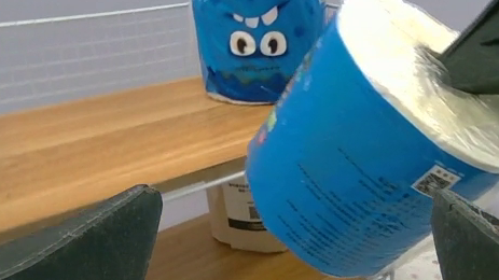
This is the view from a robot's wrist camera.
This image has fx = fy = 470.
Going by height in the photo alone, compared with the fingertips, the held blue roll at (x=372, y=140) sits higher.
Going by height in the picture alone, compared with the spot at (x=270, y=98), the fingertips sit lower.
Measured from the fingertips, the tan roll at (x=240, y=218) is 30.7cm away.
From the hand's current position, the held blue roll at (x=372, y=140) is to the right.
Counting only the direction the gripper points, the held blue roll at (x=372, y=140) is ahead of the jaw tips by 3.9cm.
